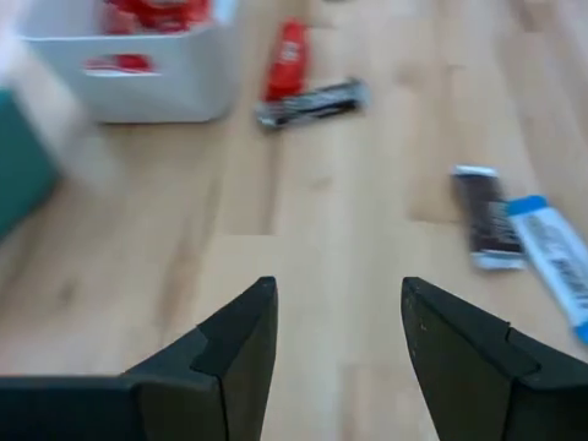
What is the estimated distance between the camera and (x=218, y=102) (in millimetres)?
308

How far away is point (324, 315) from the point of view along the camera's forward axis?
23.0 cm

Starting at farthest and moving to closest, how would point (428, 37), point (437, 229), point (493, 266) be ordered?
point (428, 37)
point (437, 229)
point (493, 266)

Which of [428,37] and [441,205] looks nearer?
[441,205]

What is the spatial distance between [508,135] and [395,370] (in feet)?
0.640

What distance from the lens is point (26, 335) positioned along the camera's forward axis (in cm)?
23.9

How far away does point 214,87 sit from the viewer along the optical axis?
11.57 inches

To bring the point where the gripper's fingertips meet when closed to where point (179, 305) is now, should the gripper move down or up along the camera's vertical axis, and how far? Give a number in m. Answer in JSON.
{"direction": "down", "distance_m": 0.031}

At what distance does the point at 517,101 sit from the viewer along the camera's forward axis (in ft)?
1.009

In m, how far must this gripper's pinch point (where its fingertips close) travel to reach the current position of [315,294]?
0.130

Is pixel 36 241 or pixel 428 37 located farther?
pixel 428 37

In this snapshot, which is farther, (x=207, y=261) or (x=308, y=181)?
(x=308, y=181)

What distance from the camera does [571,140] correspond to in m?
0.283

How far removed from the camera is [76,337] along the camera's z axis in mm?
235

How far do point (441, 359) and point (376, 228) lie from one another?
180mm

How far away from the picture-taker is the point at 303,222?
26.5 cm

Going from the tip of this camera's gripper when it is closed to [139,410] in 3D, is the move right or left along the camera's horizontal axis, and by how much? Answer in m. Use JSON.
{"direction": "left", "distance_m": 0.027}

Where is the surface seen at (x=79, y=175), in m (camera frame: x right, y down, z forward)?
(-0.162, -0.034, 0.302)

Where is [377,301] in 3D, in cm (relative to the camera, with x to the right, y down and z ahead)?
(4.9, 4.8, 23.1)

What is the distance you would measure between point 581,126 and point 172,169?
0.307 meters

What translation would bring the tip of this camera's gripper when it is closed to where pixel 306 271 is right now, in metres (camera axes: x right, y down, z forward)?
(-0.005, 0.011, 0.136)

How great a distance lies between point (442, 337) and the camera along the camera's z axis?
0.079m

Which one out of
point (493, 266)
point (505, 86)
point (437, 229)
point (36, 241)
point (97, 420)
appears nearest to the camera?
point (97, 420)

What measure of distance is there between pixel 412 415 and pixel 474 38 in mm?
321

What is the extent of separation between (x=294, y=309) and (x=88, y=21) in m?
0.301

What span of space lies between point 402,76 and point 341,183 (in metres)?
0.123

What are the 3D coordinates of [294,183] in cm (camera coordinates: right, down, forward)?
(0.1, -2.6, 28.2)
